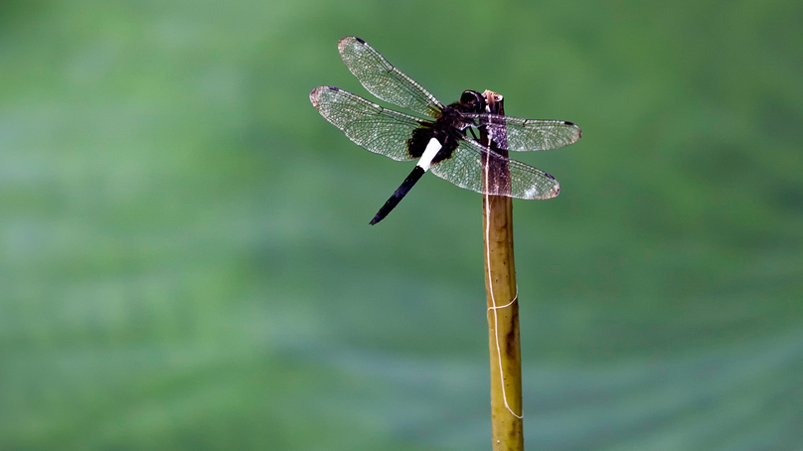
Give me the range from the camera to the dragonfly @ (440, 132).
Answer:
393 mm
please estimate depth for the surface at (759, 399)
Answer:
516 mm
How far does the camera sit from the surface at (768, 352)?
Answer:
531 mm
